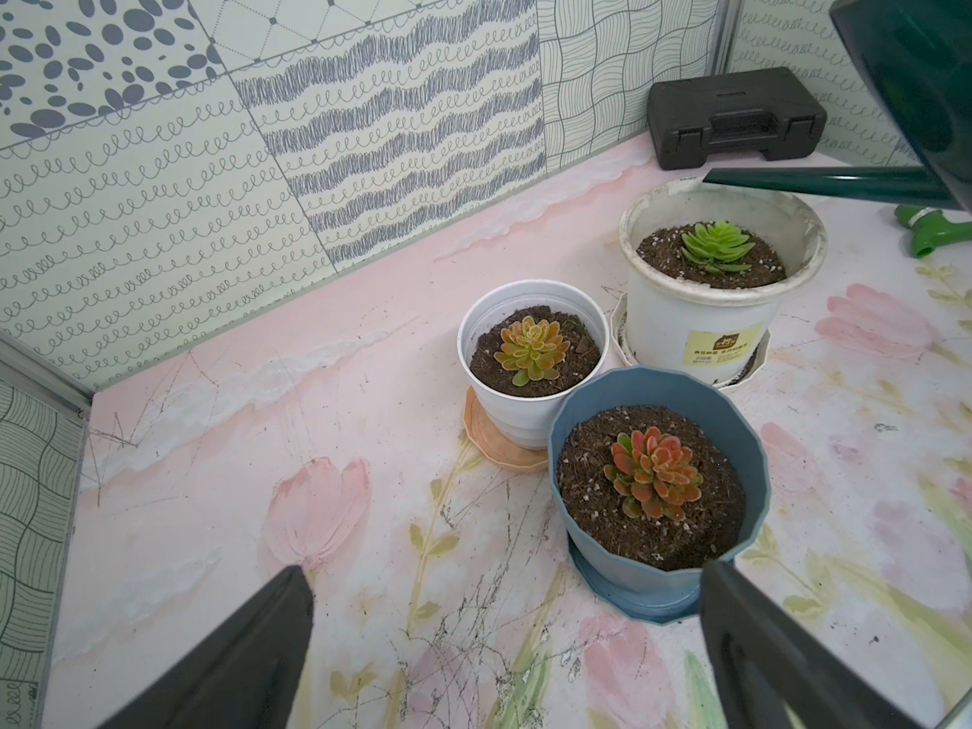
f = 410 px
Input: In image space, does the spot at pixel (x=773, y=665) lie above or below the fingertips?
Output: below
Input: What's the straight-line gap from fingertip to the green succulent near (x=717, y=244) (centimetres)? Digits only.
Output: 36.9
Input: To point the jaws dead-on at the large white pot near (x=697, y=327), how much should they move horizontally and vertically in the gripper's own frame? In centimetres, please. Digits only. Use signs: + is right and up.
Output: [+16.8, -5.4]
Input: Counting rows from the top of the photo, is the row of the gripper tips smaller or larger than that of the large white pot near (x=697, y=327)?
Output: larger
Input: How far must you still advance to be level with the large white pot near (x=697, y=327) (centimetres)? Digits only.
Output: 26.7
